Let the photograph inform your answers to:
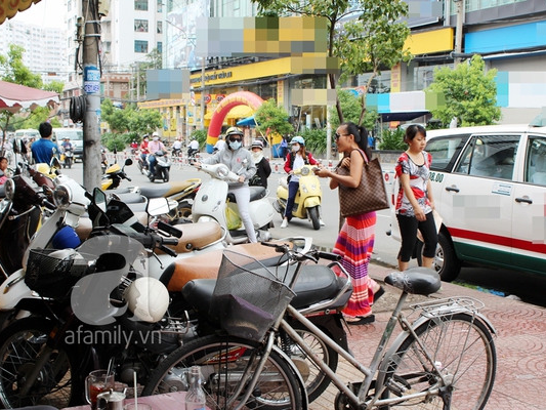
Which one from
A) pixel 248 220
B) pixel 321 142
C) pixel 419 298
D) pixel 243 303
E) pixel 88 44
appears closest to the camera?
pixel 243 303

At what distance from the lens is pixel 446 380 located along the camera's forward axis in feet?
11.3

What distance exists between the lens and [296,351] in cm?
357

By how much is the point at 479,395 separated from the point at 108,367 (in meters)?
2.11

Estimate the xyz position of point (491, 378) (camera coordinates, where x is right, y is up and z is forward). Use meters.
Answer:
(1.24, -0.99, 3.63)

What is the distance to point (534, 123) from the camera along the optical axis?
7452 mm

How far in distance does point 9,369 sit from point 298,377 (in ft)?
5.58

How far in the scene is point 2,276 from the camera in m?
4.85

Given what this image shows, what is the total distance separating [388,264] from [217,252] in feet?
15.0

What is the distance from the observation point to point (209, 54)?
10.8 m

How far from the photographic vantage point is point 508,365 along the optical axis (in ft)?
15.5

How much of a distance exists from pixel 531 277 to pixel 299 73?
385 centimetres

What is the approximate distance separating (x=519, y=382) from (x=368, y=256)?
1.64 metres

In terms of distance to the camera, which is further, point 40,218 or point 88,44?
point 88,44

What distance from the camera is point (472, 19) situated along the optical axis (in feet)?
93.1

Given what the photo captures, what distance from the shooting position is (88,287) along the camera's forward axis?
11.1ft

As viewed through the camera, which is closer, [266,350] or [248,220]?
[266,350]

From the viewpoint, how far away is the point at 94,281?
3396 mm

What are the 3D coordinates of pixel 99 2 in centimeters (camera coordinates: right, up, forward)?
(-210, 246, 779)

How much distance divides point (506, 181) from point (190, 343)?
4815 mm

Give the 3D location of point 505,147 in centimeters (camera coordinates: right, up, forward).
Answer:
(253, 63, 695)

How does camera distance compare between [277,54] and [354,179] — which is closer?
[354,179]

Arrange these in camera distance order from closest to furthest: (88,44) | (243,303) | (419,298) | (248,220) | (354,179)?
1. (243,303)
2. (354,179)
3. (419,298)
4. (88,44)
5. (248,220)
